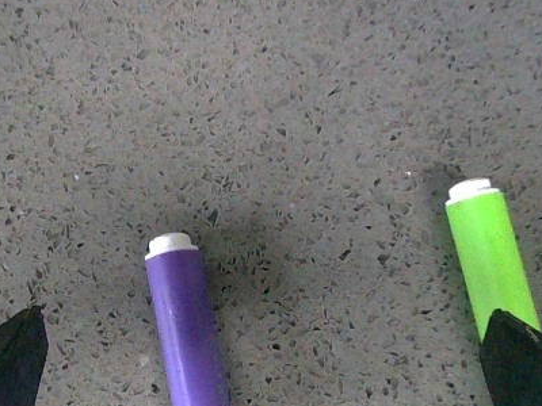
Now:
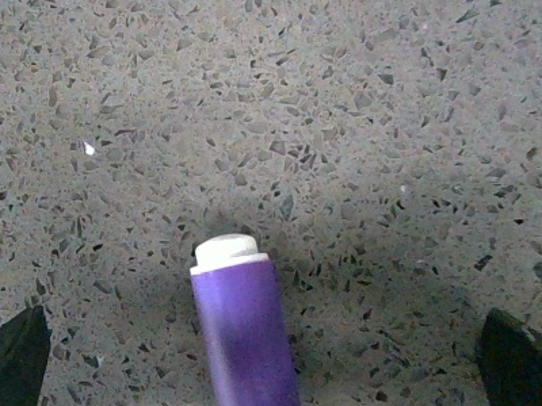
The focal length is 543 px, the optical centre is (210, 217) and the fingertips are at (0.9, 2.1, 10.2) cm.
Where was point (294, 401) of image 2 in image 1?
[214, 346]
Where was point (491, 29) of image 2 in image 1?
[350, 100]
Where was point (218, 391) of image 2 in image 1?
[163, 341]
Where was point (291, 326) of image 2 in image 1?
[215, 299]
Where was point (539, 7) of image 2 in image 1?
[382, 87]
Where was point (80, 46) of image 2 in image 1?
[71, 106]
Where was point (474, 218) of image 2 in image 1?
[339, 225]
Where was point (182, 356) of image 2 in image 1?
[138, 320]
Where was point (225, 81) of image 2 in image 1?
[172, 132]
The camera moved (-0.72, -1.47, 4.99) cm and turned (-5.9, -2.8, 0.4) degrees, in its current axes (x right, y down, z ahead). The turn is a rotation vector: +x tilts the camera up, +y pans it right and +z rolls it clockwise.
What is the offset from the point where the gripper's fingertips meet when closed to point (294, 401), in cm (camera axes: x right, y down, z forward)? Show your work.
In image 1: (214, 346)
Lens distortion: small
Without the rotation = (214, 346) rotated by (5.9, 2.8, -0.4) degrees = (241, 288)
Disparity in y = 288 - 401 = -113 px
Pixels from centre = 288 - 217 = 71 px
Depth = (focal length × move down - pixels from centre × move ahead) / disparity = (543 × (-1.47) - 71 × 4.99) / (-113) = (-798.21 - 354.29) / (-113) = -1152.5 / (-113) = 10.2 cm
Right of the camera = (x - centre x) × depth / focal length = (294 - 210) × 10.2 / 543 = 1.6 cm
Down from the camera = (y - centre y) × depth / focal length = (401 - 217) × 10.2 / 543 = 3.5 cm
Offset = (right, down, depth) - fingertips = (1.6, 3.5, 10.2) - (0.9, 2.1, 10.2) = (0.7, 1.4, 0.0) cm
Is that point where the fingertips would close? maybe
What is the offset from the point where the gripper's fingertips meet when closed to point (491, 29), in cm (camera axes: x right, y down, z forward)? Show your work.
In image 1: (350, 100)
Lens distortion: small
Without the rotation = (350, 100) rotated by (5.9, 2.8, -0.4) degrees = (382, 37)
Disparity in x = 382 - 491 = -109 px
Pixels from centre = 382 - 210 = 172 px
Depth = (focal length × move right - pixels from centre × move ahead) / disparity = (543 × (-0.72) - 172 × 4.99) / (-109) = (-390.96 - 858.28) / (-109) = -1249.24 / (-109) = 11.5 cm
Right of the camera = (x - centre x) × depth / focal length = (491 - 210) × 11.5 / 543 = 6.0 cm
Down from the camera = (y - centre y) × depth / focal length = (29 - 217) × 11.5 / 543 = -4.0 cm
Offset = (right, down, depth) - fingertips = (6.0, -4.0, 11.5) - (0.9, 2.1, 10.2) = (5.1, -6.1, 1.3) cm
Is that point where the fingertips would close? no
